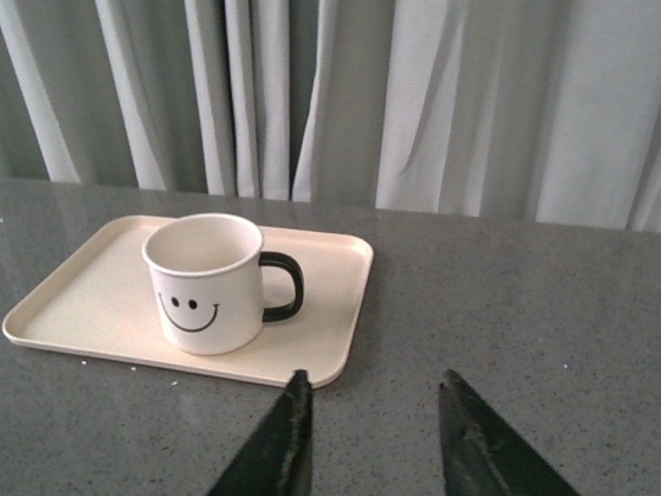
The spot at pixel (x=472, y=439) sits 78 millimeters from the camera.
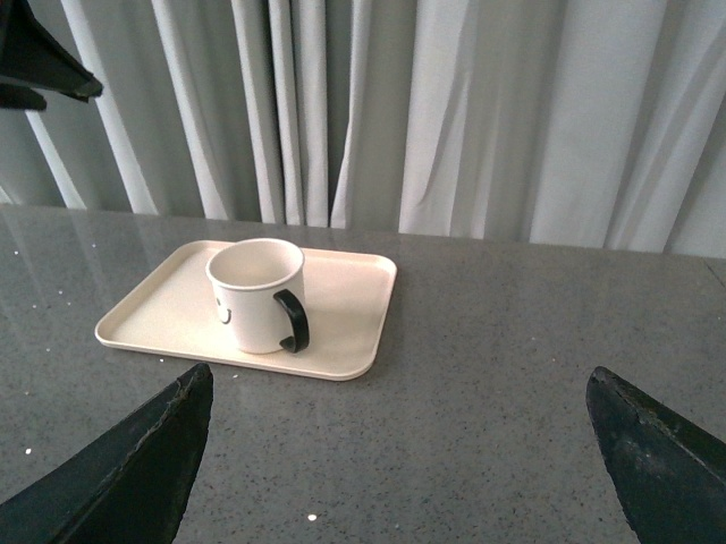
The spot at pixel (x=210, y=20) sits 591 millimeters from the camera.
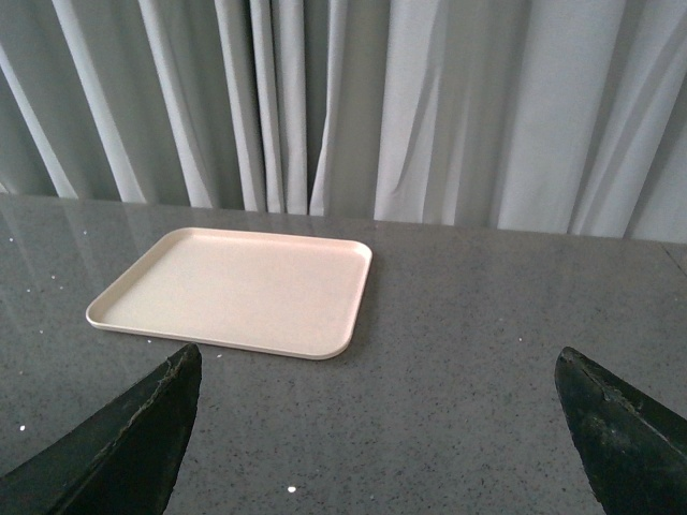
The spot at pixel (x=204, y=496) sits 311 millimeters from the camera.
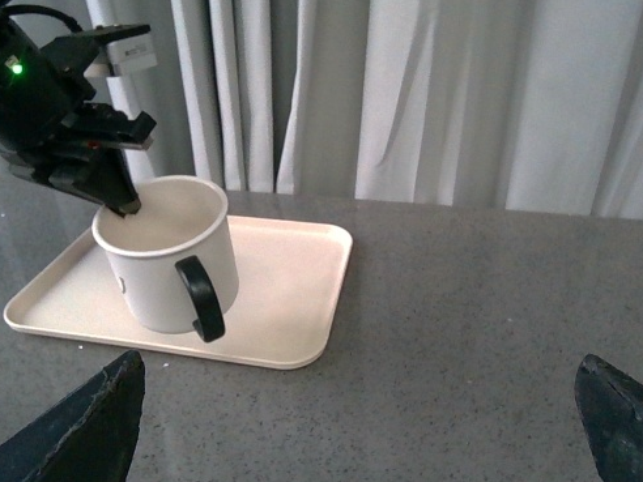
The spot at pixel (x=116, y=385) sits 85 millimeters from the camera.
